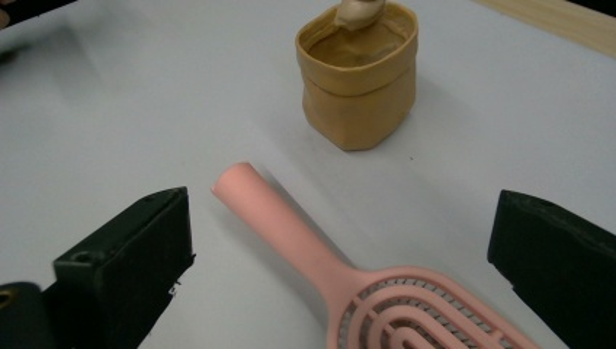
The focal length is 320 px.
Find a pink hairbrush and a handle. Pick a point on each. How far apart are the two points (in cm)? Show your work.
Pink hairbrush: pixel (398, 309), depth ≈ 14.8 cm
Handle: pixel (243, 189), depth ≈ 19.0 cm
Difference in the image plane ≈ 9.8 cm
Depth difference = 19.0 − 14.8 = 4.2 cm
Straight-line distance = √(difference in the image plane² + depth difference²) = √(9.8² + 4.2²) = 10.7 cm
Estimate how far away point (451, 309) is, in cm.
14.1
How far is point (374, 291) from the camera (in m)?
0.158
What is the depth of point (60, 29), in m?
0.373
